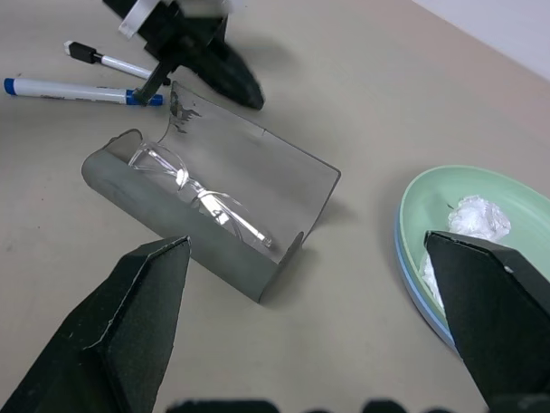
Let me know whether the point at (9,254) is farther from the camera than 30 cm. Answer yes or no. No
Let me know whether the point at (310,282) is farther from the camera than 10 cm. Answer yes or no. Yes
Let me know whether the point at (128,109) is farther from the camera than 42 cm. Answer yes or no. No
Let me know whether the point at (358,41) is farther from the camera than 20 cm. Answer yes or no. Yes
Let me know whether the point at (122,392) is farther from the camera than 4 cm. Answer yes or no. Yes
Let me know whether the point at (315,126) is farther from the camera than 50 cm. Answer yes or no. No
